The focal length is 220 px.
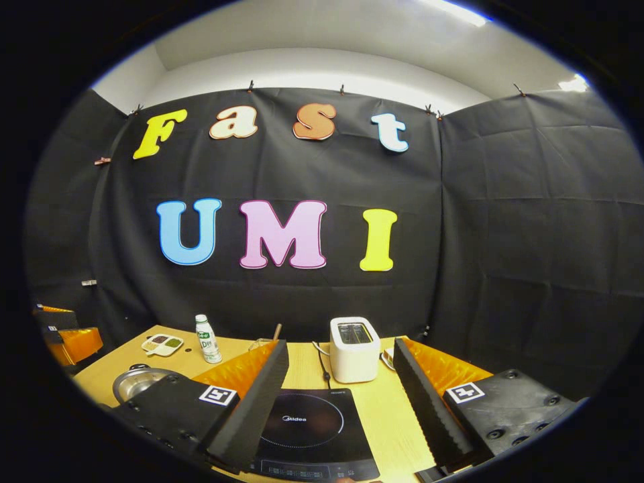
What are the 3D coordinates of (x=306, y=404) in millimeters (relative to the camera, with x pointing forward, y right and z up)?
(363, -47, -429)

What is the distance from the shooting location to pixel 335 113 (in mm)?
962

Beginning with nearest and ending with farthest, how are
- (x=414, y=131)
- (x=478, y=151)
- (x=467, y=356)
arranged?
(x=467, y=356), (x=478, y=151), (x=414, y=131)

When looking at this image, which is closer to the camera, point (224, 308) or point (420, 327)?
point (224, 308)

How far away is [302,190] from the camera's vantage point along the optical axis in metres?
0.933

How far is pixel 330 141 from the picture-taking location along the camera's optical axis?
0.960 metres

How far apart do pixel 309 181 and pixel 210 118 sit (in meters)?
0.714

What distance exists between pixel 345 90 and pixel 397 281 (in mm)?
1296

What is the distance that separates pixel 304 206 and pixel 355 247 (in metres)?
0.307

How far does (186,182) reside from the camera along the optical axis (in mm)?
838

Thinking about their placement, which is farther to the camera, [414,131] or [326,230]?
[414,131]

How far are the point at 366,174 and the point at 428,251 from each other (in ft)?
1.823

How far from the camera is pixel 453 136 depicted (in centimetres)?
99.1

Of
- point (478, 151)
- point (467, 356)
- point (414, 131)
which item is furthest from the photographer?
point (414, 131)

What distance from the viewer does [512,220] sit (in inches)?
25.88

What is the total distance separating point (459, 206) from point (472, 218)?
11.6 cm

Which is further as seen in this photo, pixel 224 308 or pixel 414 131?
pixel 414 131

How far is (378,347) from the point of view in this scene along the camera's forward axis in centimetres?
48.9

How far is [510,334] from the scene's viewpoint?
0.565m

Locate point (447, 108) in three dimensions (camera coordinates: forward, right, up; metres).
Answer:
(1.122, 0.925, 1.178)

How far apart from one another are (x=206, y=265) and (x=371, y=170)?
92.4cm

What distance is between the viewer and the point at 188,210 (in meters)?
0.842

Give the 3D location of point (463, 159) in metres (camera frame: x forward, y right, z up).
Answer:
(0.929, 0.777, 0.535)
